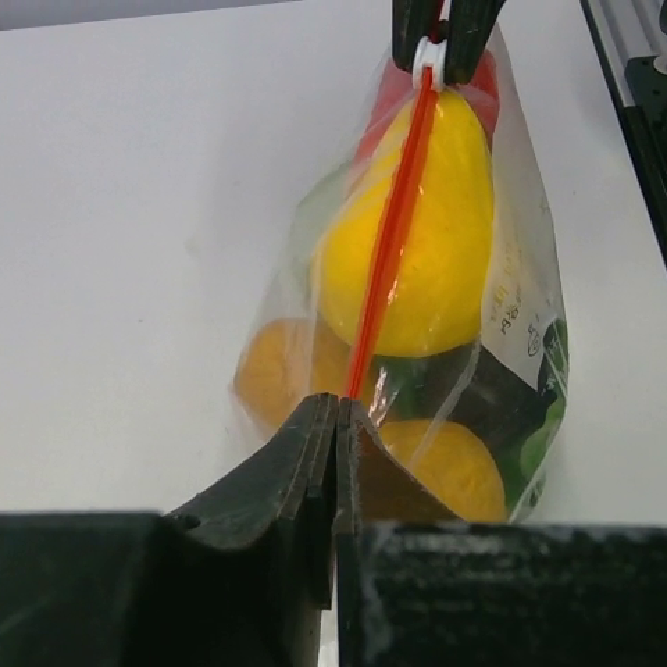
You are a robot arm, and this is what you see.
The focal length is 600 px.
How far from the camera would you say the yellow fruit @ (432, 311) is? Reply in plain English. That's 7.2 in.
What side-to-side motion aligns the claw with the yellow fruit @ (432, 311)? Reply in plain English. Approximately 1.1 in to the right.
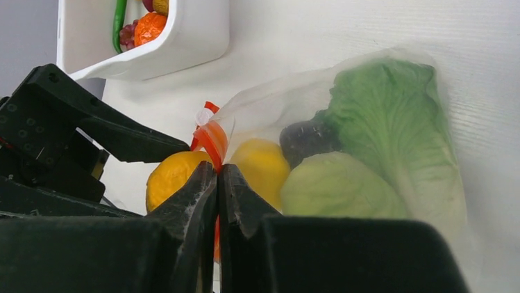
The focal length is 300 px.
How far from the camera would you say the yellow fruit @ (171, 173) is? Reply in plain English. That's 7.6 in.
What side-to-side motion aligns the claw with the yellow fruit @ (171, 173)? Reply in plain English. Approximately 1.2 in to the left.
